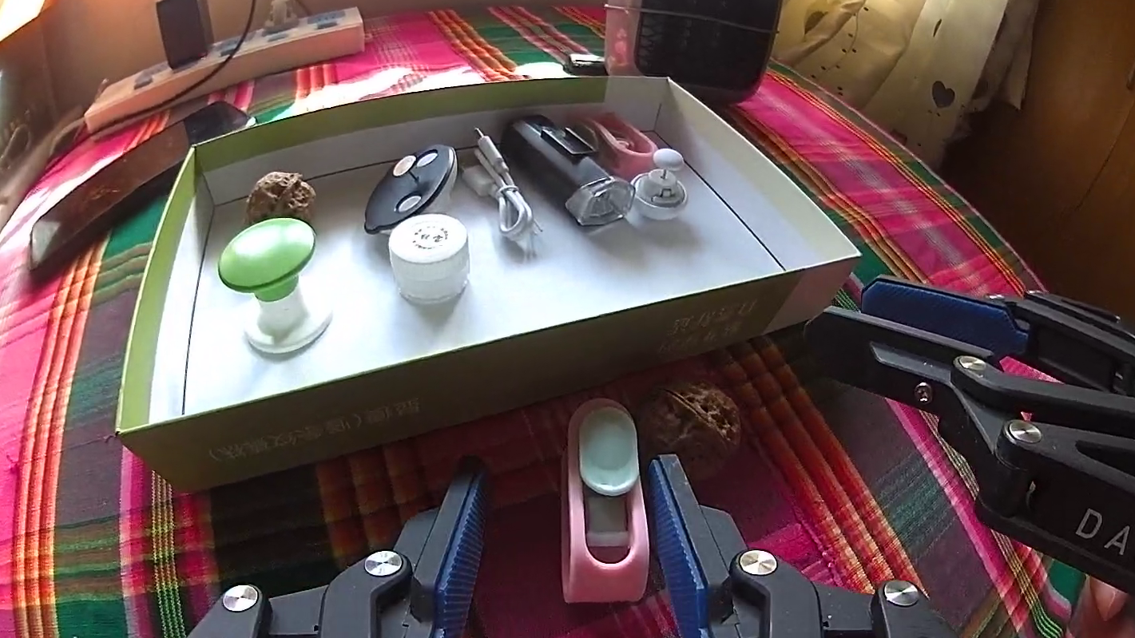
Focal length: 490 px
- Depth reading at the plaid cloth located at (857, 484) in cm?
- 14.0 centimetres
- Depth reading at the black oval key fob located at (422, 177) in cm?
- 17.3 centimetres
- Depth reading at the white cap located at (431, 242) in cm?
- 15.3 centimetres
- Depth reading at the power strip located at (334, 33) in cm?
- 29.3 centimetres
- The white cap located at (431, 242) — how wide is it in reality in cm?
- 2.5 centimetres
